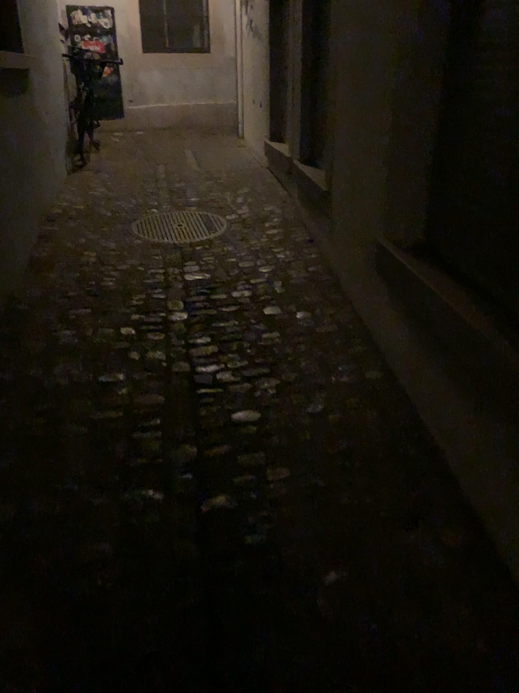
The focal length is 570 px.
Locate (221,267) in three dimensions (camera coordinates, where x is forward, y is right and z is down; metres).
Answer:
(3.33, -0.21, -0.41)

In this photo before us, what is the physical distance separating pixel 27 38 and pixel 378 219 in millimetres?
2843

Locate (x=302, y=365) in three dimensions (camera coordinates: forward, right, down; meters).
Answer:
(2.37, 0.18, 0.11)

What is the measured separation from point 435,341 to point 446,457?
1.19ft

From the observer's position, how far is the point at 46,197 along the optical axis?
13.9 ft

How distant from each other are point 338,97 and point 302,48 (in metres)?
1.60

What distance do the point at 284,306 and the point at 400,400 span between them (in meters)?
0.93

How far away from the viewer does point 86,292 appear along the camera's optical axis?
300 centimetres

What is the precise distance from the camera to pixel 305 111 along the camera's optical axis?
13.5 ft

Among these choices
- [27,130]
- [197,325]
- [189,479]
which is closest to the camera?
[189,479]

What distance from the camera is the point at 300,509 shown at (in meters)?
1.67

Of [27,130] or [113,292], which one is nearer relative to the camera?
[113,292]

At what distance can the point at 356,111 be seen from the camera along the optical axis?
101 inches

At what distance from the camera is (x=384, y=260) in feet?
7.45

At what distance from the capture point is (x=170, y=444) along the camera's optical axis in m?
1.96

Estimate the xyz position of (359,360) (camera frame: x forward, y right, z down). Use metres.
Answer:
(2.39, 0.42, 0.09)

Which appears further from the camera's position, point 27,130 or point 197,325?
point 27,130

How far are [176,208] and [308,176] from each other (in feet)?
3.76

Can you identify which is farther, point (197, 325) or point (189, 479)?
point (197, 325)

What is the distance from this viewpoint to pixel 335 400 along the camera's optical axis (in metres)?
2.14

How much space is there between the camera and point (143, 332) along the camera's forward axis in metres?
2.62

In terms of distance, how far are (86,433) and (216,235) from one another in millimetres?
2152

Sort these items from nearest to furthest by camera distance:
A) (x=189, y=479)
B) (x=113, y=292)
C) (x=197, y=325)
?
(x=189, y=479) → (x=197, y=325) → (x=113, y=292)
